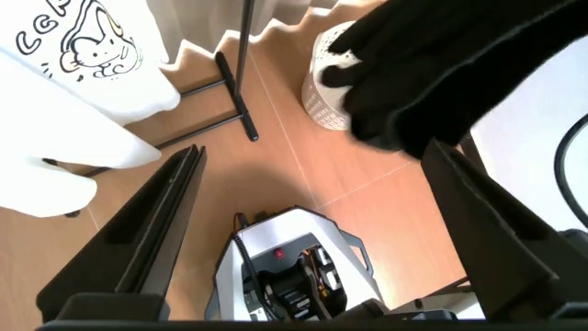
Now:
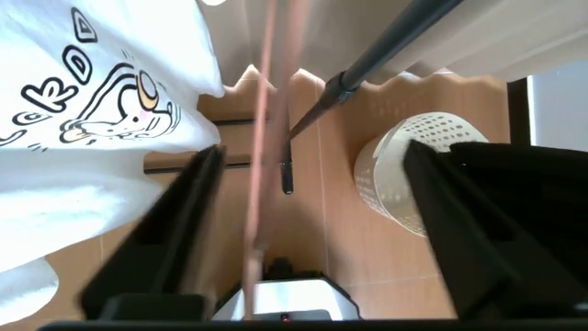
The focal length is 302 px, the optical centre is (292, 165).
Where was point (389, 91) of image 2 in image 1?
[307, 29]
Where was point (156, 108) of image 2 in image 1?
[123, 36]
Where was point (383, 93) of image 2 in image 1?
[303, 32]
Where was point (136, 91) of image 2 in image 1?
[106, 15]
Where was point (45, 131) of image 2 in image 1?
[51, 47]
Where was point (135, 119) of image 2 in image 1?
[111, 42]
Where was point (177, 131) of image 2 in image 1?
[144, 67]
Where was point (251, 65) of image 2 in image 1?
[183, 40]
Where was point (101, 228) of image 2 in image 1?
[110, 152]
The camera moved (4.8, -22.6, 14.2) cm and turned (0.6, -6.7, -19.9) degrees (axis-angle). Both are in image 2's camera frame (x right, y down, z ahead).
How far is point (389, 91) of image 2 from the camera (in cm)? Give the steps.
In image 1: (307, 29)
Lens distortion: small
With the camera's turn undone = (307, 29) rotated by (-0.6, 6.7, 19.9) degrees = (388, 49)
Shift in y = 49 - 91 = -42 px
Pixels from centre = 49 - 165 = -116 px
Depth = (focal length * move down - pixels from centre * move ahead) / shift = (302 * (-22.6) - (-116) * 14.2) / (-42) = (-6825.2 - (-1647.2)) / (-42) = -5178 / (-42) = 123.3 cm
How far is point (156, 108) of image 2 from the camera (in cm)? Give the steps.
In image 1: (123, 36)
Lens distortion: small
With the camera's turn undone = (123, 36) rotated by (-0.6, 6.7, 19.9) degrees = (216, 4)
Shift in y = 4 - 108 = -104 px
Pixels from centre = 4 - 165 = -161 px
Depth = (focal length * move down - pixels from centre * move ahead) / shift = (302 * (-22.6) - (-161) * 14.2) / (-104) = (-6825.2 - (-2286.2)) / (-104) = -4539 / (-104) = 43.6 cm
